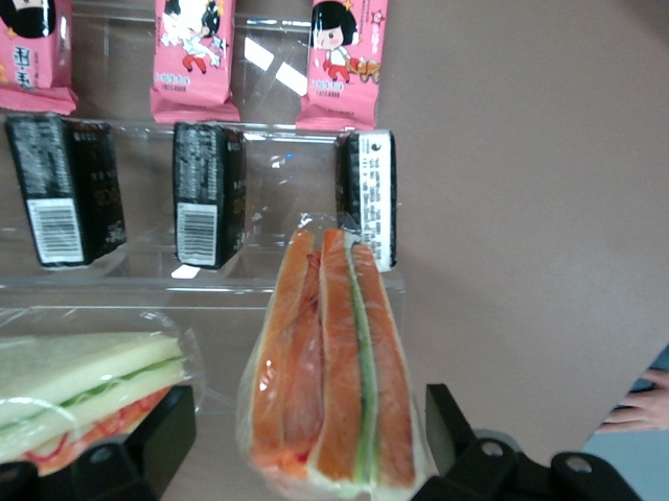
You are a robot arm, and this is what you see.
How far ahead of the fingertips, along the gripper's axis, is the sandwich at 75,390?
1.4 centimetres
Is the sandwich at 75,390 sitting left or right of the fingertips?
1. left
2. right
1
